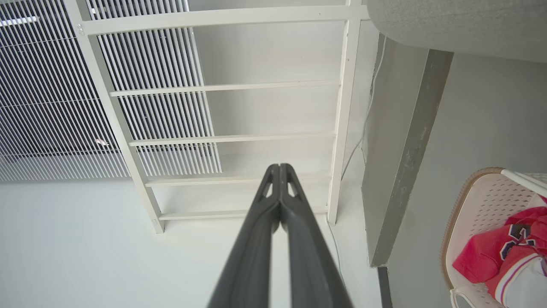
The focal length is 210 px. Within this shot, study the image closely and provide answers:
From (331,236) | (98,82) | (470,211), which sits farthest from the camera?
(331,236)

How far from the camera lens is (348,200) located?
1.042 m

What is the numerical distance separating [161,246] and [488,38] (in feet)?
4.067

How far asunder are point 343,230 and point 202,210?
0.692 m

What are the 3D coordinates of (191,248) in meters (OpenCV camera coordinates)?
(-0.399, 0.456, 1.003)

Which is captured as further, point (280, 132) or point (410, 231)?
point (280, 132)

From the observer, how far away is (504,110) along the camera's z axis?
16.53 inches

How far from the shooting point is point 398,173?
720 mm

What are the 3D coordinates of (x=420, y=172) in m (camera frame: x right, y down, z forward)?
(0.497, 0.062, 0.702)

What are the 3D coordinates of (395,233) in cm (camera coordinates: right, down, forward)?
(50.4, 32.9, 85.7)

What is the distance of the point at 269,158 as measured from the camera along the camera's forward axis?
1.117 metres

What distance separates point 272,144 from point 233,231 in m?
0.467

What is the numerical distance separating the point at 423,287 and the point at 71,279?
5.043 ft

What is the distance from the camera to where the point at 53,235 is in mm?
1026

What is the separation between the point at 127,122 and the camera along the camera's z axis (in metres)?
0.808

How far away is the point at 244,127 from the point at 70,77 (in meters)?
0.752

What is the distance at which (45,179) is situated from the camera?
3.655 ft

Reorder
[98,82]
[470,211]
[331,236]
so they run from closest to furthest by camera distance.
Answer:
[470,211] → [98,82] → [331,236]

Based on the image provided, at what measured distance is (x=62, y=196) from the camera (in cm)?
108.6

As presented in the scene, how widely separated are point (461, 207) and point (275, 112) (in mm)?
783

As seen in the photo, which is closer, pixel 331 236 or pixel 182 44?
pixel 182 44

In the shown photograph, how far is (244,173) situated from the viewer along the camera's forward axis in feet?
3.542

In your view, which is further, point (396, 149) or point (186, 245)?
point (186, 245)
